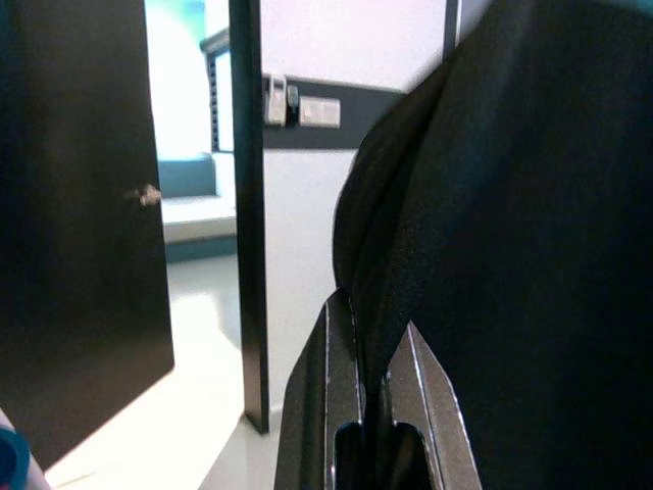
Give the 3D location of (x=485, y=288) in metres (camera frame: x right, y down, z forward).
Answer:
(0.041, 0.012, 0.108)

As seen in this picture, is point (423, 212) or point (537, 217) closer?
point (423, 212)

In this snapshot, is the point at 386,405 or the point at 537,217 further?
the point at 537,217

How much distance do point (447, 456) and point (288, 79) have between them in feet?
3.370

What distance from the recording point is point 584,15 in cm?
10.9

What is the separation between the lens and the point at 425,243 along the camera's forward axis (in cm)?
7.8

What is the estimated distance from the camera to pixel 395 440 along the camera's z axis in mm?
67

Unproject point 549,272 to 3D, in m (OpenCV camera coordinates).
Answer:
(0.059, 0.008, 0.111)

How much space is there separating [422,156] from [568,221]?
5.1 cm

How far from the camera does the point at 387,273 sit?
81 millimetres

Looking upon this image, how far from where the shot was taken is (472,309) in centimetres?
10.8

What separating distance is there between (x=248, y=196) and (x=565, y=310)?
0.960 metres

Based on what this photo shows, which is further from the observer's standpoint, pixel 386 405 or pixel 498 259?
pixel 498 259

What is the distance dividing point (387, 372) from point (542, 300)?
60 millimetres

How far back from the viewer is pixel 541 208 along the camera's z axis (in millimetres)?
112

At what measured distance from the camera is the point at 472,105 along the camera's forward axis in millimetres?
87

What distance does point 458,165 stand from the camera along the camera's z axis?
0.274 feet

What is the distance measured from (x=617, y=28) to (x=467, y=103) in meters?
0.061

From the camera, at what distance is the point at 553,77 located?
109 mm

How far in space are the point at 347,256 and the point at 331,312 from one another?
0.62 inches

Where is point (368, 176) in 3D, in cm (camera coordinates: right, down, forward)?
(0.9, -1.6, 9.8)
